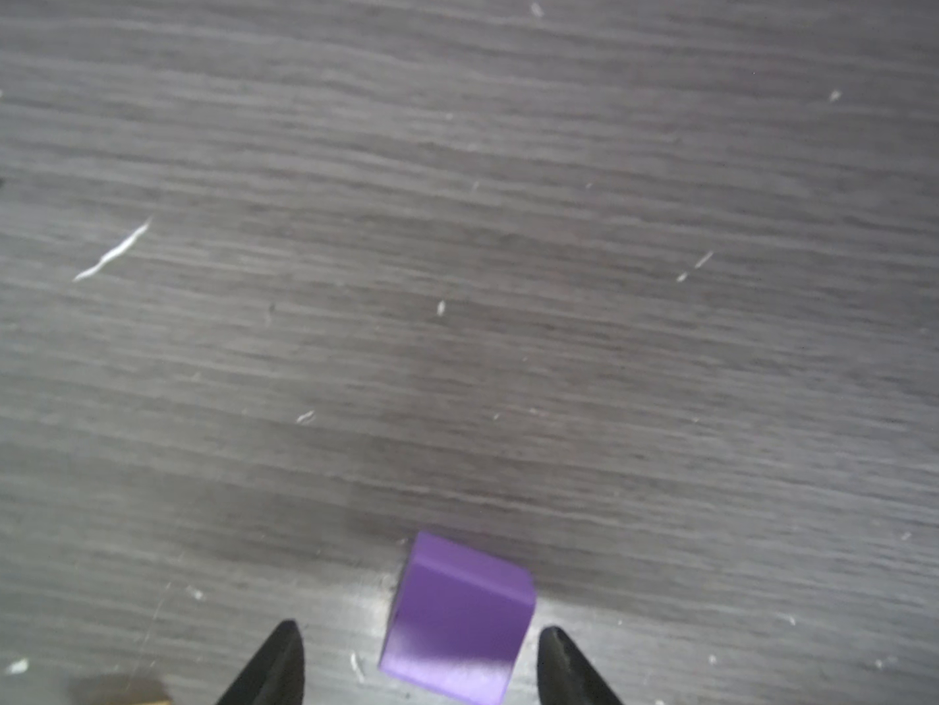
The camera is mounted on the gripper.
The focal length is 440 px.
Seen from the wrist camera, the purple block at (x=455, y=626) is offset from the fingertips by 0.9 centimetres to the right.
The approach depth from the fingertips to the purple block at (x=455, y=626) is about 0.7 centimetres.
